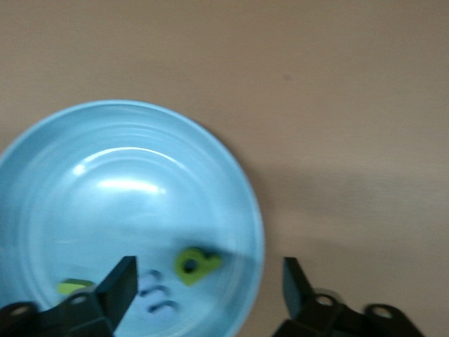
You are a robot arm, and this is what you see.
* **L/R of the blue plate at pixel <108, 180> w.r.t. gripper:** left
* **end effector to the blue plate at pixel <108, 180> axial (millimeters):** 47
